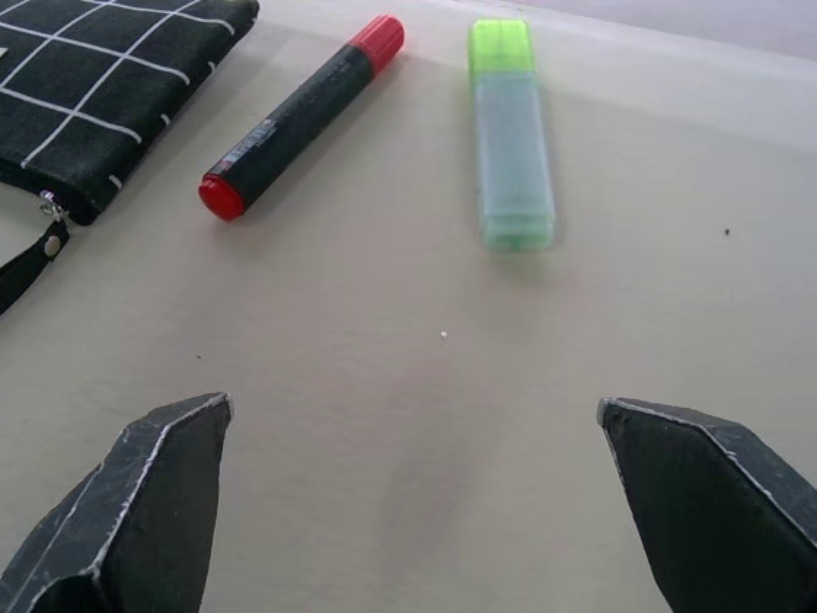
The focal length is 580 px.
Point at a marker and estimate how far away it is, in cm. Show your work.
Location: (300, 115)
Edges: (287, 99), (321, 133)
Size in pixels = sqrt((321 - 287)**2 + (133 - 99)**2) = 48 px
True size ~ 1.9 cm
Depth = focal length * true size / size in pixels = 580 * 1.9 / 48 = 23.0 cm
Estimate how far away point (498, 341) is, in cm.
18.5
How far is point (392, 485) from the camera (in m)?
0.16
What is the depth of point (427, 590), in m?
0.15
